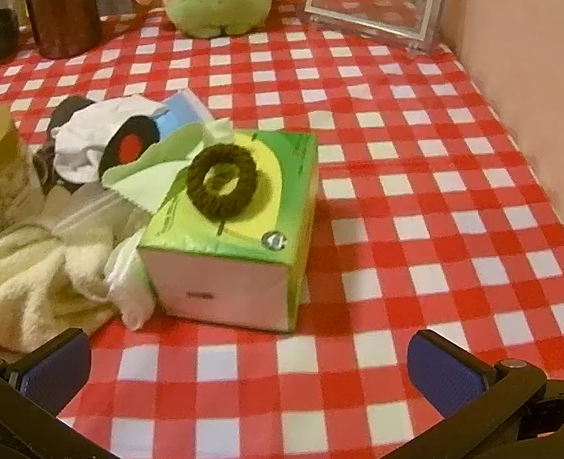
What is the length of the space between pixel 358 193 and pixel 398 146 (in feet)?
0.275

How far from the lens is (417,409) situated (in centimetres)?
29.0

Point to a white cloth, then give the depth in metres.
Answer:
(95,137), 0.424 metres

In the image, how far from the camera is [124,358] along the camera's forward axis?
318mm

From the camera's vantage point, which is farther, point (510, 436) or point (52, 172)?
point (52, 172)

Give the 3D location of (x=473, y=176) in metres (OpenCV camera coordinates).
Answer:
(0.187, -0.051, 0.447)

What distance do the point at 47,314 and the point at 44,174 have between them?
17.9 centimetres

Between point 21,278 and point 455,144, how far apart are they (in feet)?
1.377

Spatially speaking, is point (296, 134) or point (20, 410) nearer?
point (20, 410)

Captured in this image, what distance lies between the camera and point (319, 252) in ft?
1.260

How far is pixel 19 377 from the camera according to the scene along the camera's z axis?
0.300 feet

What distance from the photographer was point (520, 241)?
1.270ft

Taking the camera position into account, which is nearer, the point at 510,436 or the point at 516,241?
the point at 510,436

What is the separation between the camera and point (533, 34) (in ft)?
1.399

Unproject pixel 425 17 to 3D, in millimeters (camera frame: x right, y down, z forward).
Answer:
(193, -278, 584)

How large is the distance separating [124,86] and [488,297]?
485mm

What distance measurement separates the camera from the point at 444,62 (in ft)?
1.974

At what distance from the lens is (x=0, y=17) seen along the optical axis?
62.5 cm
